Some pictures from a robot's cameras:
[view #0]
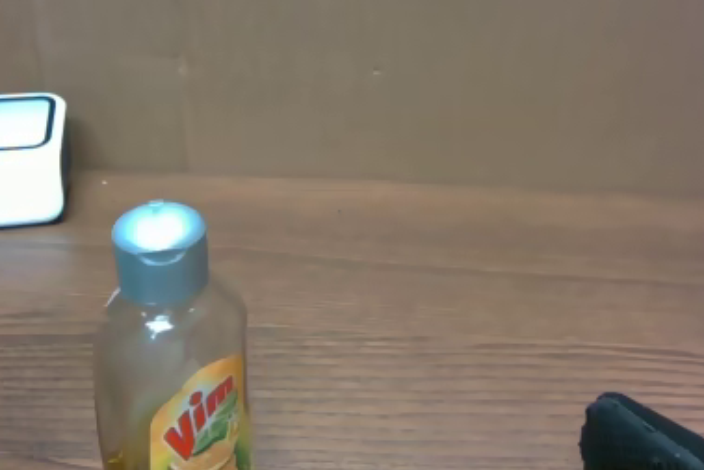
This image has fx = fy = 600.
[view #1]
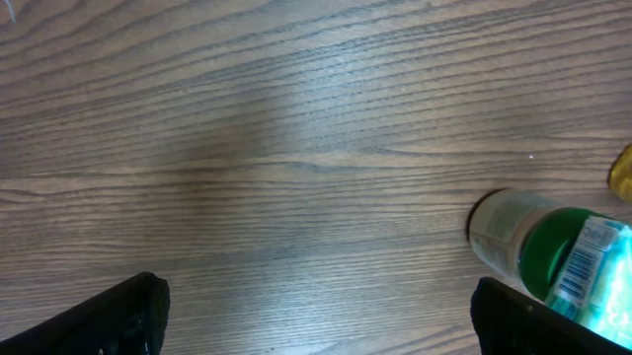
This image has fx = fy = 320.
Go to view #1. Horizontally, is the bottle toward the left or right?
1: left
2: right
2: right
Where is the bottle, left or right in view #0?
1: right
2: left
2: left
